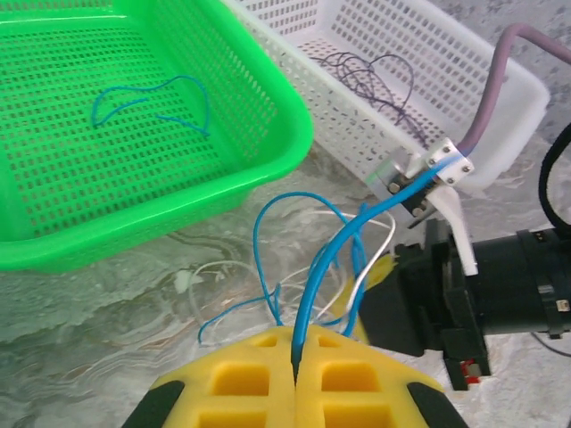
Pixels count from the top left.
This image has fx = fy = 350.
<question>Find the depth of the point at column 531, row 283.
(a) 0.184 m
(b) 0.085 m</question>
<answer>(a)</answer>
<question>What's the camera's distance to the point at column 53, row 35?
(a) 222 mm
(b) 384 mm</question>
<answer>(b)</answer>
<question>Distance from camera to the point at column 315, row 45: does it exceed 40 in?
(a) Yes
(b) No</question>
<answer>(b)</answer>
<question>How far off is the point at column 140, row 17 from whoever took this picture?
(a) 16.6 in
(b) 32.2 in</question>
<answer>(a)</answer>
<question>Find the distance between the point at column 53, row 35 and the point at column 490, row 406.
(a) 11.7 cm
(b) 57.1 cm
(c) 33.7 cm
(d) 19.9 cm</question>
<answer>(b)</answer>
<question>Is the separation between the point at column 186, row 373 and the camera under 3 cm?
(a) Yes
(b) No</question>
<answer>(b)</answer>
